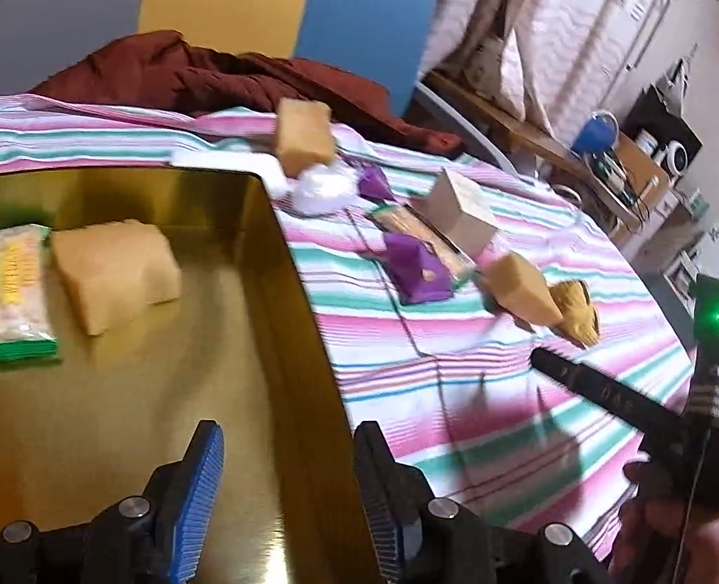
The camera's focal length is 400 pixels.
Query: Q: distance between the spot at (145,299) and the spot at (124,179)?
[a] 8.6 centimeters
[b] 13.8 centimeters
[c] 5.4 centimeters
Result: [a]
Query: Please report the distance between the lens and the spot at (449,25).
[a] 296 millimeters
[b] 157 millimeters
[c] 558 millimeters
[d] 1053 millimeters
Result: [d]
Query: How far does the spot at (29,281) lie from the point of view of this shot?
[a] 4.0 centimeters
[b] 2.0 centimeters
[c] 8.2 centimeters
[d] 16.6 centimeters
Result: [d]
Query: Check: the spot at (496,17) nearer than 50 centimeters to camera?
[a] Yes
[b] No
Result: [b]
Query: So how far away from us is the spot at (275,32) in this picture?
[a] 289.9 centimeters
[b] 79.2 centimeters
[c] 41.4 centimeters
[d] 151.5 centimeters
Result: [b]
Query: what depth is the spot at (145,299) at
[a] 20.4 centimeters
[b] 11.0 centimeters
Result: [a]
